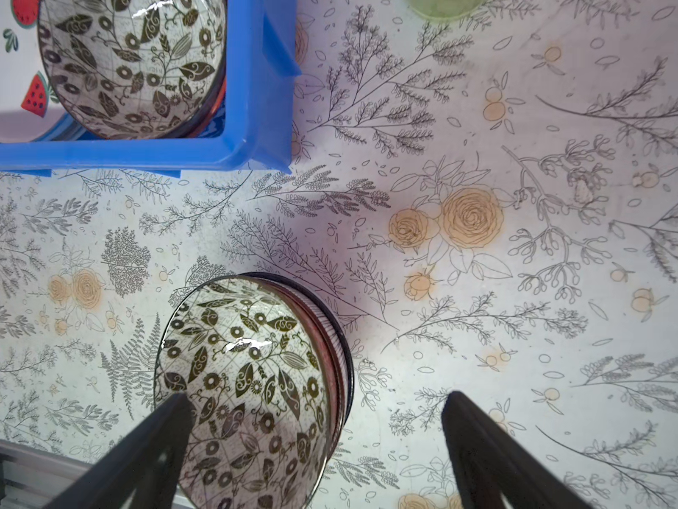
The worktop at x=487, y=286 is at a depth of twenty centimetres.
Measured point to point, the point at x=156, y=98 and the worktop at x=487, y=286 are twenty-seven centimetres apart.
The z-distance from the camera to the point at x=101, y=337 is twenty-eight centimetres.
The range from the camera to the point at x=25, y=55 is twenty-two centimetres.
The point at x=101, y=337 and the point at x=496, y=378 sit about thirty-six centimetres from each other.
